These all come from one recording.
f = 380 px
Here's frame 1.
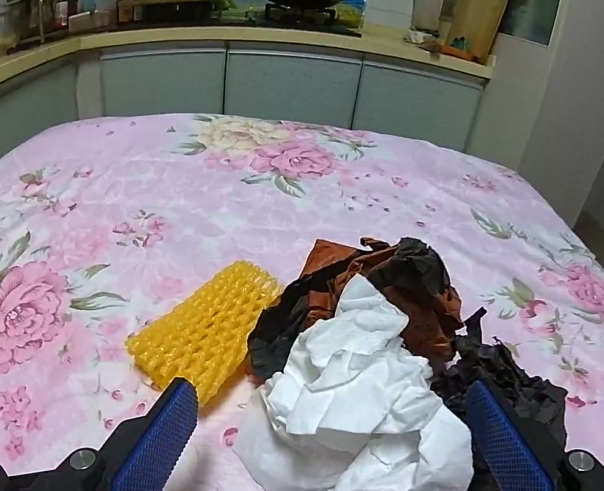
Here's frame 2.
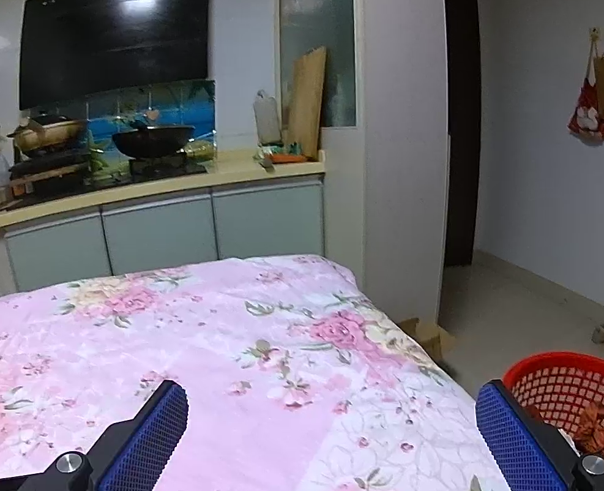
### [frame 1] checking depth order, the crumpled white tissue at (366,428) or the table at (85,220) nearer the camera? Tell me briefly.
The crumpled white tissue is in front.

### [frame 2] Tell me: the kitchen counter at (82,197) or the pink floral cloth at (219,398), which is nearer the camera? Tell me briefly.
I'd say the pink floral cloth.

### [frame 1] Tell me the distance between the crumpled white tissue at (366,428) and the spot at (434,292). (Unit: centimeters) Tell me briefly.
The distance is about 6.5 cm.

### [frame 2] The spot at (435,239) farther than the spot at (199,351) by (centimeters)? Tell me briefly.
81.2 cm more distance.

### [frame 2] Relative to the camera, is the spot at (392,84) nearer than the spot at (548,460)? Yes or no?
no

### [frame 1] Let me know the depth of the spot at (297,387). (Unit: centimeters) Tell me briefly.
About 11.3 cm from the camera.

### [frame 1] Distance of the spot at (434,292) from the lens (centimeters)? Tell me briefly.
13.6 cm, roughly.

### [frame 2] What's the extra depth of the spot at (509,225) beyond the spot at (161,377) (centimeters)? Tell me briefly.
by 181.2 cm

